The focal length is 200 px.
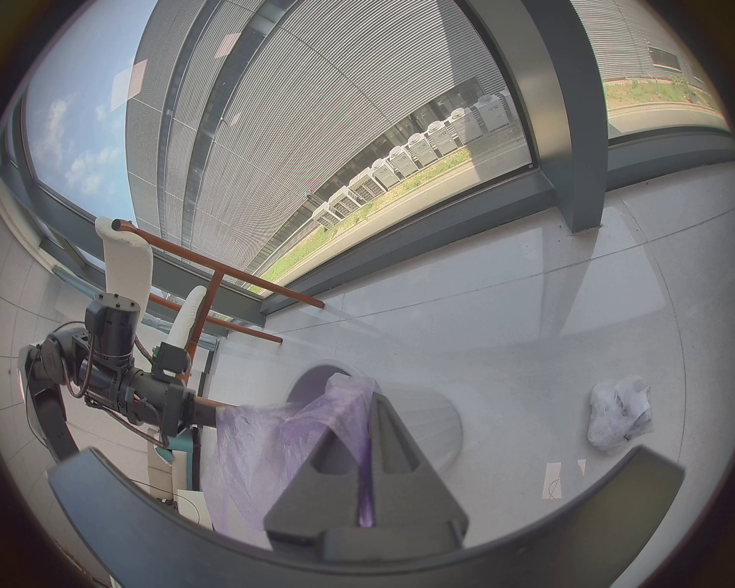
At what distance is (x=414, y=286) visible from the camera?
484mm

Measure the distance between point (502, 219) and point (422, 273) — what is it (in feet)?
0.735

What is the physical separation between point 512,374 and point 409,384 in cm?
20.6

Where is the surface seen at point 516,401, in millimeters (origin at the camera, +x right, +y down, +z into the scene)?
(243, 173, 249)

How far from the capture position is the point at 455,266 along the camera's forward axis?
0.423 meters

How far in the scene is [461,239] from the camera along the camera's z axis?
43.2 centimetres

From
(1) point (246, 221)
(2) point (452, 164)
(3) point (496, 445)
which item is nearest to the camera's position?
(3) point (496, 445)

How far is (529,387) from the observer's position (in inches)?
9.59

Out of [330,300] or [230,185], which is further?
[330,300]

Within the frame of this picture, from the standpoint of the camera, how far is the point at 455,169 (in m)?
0.380

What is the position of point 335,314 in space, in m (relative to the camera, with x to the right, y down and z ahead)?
(-0.107, 0.066, 0.675)

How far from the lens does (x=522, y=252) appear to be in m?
0.322

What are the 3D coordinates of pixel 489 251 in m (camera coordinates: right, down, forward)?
(0.262, -0.092, 0.375)

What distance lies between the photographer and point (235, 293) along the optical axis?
3.516ft

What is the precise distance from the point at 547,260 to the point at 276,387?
3.333ft

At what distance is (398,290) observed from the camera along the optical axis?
0.518 meters

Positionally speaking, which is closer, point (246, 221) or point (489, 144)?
point (489, 144)

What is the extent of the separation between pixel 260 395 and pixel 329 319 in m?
0.637

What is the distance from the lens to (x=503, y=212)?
339mm

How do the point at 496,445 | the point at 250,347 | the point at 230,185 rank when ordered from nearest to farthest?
the point at 496,445 < the point at 230,185 < the point at 250,347

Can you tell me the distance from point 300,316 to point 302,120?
72.6 centimetres

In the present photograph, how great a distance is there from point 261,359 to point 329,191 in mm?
989

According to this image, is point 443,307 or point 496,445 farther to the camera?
point 443,307
